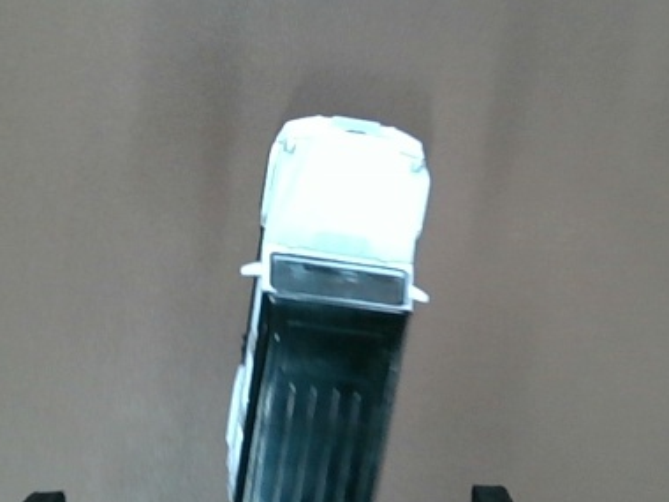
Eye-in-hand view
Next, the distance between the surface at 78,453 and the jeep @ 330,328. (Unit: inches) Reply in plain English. The real-world distance between the surface at 78,453 and the jeep @ 330,328 is approximately 4 inches.
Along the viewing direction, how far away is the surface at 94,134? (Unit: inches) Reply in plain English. Seen from the camera, the surface at 94,134 lies at a depth of 9 inches.
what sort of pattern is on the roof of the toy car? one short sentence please it has a few parallel ridges running lengthwise.
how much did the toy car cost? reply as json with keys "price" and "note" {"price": null, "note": "can't tell the price from a photo"}
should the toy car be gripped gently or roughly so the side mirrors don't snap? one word gently
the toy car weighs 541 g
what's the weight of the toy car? it's 541 g
